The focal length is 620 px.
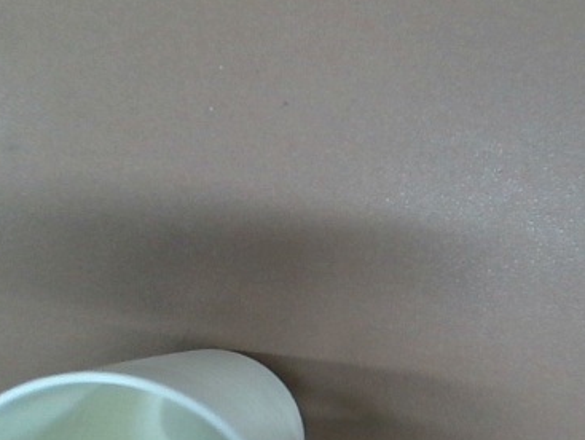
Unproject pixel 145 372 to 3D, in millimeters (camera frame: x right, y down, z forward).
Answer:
(-30, 31, 129)

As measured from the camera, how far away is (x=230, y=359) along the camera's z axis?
0.177 m

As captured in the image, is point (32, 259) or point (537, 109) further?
point (32, 259)

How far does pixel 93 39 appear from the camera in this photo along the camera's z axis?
0.660 feet

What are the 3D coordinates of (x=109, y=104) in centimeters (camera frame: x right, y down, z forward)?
(-5.5, -3.5, 20.0)

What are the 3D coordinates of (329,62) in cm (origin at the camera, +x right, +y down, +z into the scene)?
(1.2, -4.7, 19.1)

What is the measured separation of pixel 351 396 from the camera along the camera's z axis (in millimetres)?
186

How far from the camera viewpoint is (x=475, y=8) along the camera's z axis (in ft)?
0.607

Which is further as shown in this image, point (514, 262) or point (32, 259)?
point (32, 259)

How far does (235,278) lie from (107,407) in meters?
0.055

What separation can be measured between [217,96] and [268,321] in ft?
0.230

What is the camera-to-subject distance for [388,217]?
18.7 cm

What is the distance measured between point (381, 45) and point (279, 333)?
93mm

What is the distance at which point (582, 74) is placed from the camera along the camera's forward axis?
0.180 m

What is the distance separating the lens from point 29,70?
204 millimetres

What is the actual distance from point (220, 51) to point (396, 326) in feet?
0.324

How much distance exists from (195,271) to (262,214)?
0.089 ft

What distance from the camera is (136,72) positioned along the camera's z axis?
19.9 cm

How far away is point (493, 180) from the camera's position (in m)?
0.182
